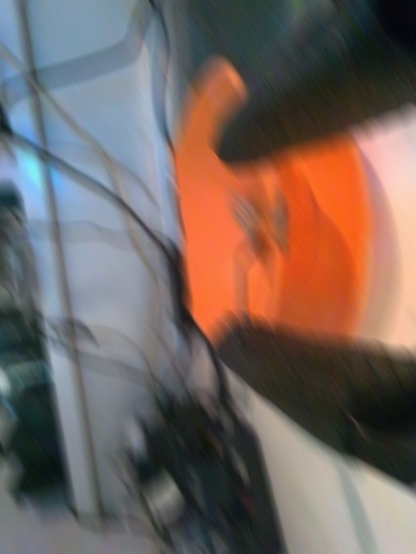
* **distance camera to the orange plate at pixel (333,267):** 21.0 centimeters.
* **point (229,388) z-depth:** 45.9 centimeters.
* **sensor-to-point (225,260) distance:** 30.4 centimeters.
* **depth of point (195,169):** 30.5 centimeters.
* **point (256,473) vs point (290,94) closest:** Point (290,94).
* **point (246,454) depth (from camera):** 38.3 centimeters.
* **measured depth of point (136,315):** 59.8 centimeters.
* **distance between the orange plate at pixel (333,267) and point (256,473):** 27.8 centimeters.
